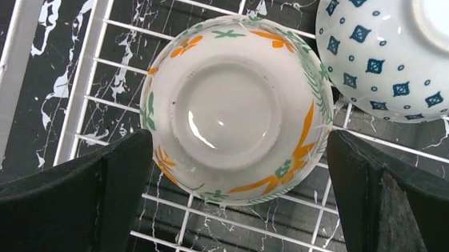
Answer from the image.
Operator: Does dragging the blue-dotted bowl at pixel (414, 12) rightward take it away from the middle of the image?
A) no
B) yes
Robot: B
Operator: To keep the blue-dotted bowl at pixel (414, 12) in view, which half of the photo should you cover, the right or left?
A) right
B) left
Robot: B
